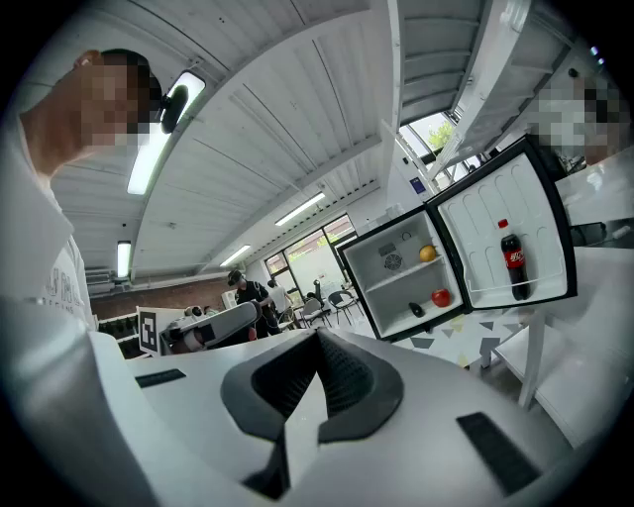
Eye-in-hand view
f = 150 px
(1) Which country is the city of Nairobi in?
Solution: Kenya
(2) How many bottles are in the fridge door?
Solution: There is one bottle in the fridge door.
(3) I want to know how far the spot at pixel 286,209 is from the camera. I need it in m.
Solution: 3.17 meters
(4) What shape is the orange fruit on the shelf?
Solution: Roughly round
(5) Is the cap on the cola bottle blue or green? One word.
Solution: Red
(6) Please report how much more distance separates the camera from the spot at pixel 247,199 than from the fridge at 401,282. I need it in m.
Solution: 1.66 meters
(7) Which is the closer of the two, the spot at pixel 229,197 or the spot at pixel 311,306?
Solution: the spot at pixel 229,197
